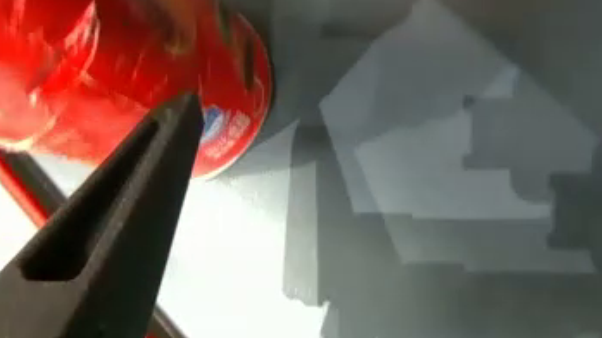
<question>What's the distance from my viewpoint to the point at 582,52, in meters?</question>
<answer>0.205</answer>
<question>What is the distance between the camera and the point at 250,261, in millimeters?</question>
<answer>207</answer>
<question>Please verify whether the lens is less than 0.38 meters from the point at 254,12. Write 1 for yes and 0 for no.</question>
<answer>1</answer>
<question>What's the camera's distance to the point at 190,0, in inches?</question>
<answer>5.9</answer>
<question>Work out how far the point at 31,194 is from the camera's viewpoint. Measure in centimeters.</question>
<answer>22.7</answer>
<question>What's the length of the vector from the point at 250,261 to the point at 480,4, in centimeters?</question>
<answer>13.1</answer>
